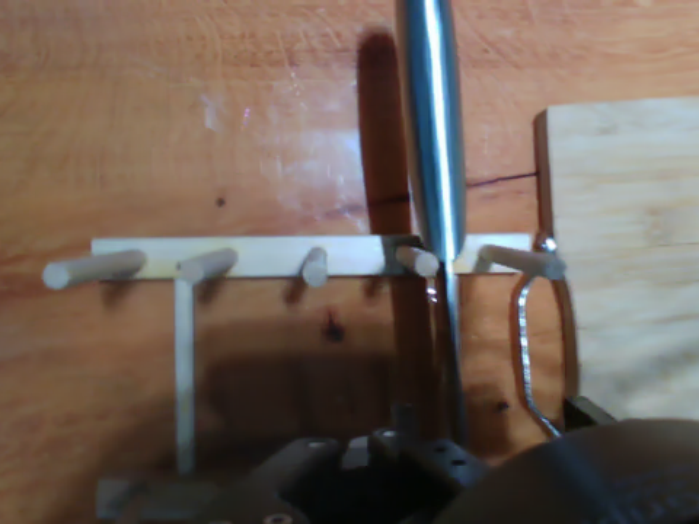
Input: Say which is nearer to the lens: the spot at pixel (181, 74) or the spot at pixel (436, 192).
Output: Closer: the spot at pixel (436, 192)
Input: depth from camera for the spot at pixel (440, 233)
Output: It's roughly 24.0 cm from the lens.
Input: Estimate how far from the lens the spot at pixel (350, 130) is.
Output: 33.7 cm, roughly.
Input: The spot at pixel (120, 86) is how far from the spot at pixel (498, 144)?
Output: About 19.3 cm, straight-line.
Input: Range to the spot at pixel (120, 86)?
Output: That's 33.3 cm.
Input: How much distance separates the camera from the spot at pixel (174, 293)?
Output: Roughly 33.4 cm from the viewpoint.
Input: Between the spot at pixel (350, 130) and the spot at pixel (436, 192), what's the distance?
Output: 11.1 cm
Input: How much distance separates the camera from the spot at pixel (498, 144)?
Output: That's 34.0 cm.
